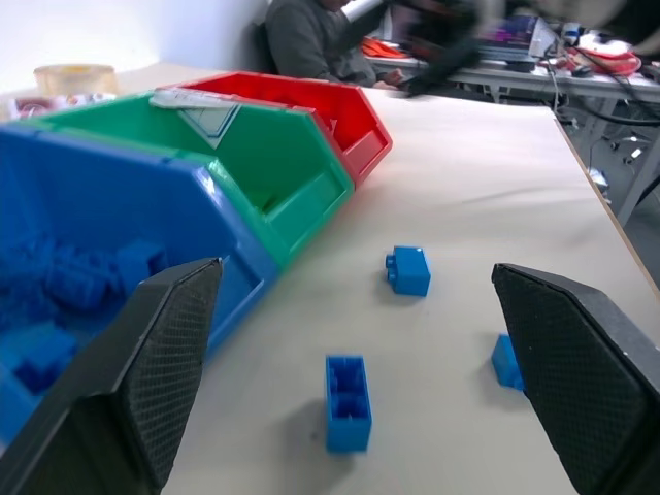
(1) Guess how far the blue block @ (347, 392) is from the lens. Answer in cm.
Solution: Around 16.7cm.
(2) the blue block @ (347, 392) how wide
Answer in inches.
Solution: Around 0.6in.
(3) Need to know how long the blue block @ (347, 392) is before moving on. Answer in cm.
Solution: Around 3.6cm.
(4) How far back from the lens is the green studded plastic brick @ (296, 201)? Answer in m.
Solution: Around 0.243m.
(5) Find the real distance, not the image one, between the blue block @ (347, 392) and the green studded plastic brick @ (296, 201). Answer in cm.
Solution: Around 11.9cm.
